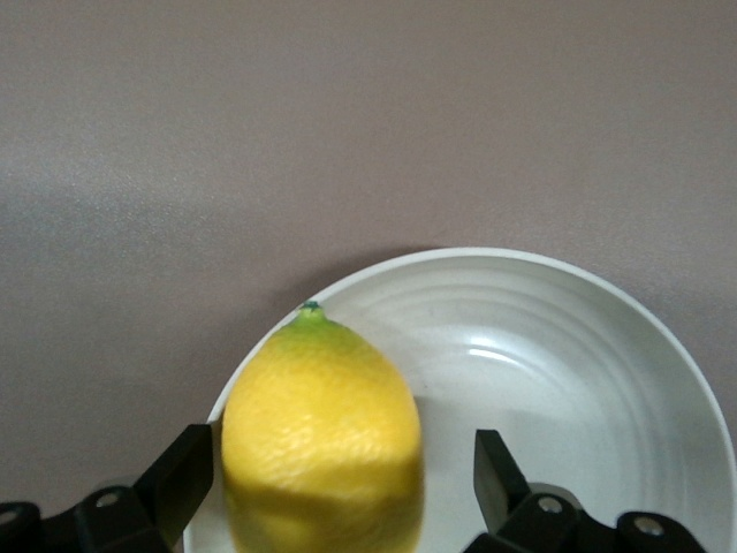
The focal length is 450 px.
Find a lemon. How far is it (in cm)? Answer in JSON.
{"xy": [324, 442], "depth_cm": 11.0}
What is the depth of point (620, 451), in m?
0.173
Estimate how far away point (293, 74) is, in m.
0.169
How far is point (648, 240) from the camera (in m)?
0.180
